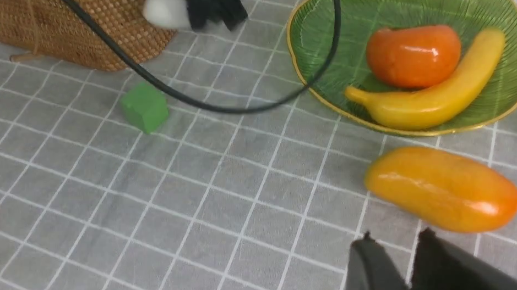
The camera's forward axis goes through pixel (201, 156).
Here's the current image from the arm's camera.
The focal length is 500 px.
Tell me the coordinates of the banana in the camera's frame of reference, where the axes are x right, y down, z forward, in mm. Answer: (202, -43, 476)
Write the position of the persimmon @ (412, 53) relative to the camera as x, y, z, in mm, using the axes x right, y down, z forward. Answer: (201, -99, 478)
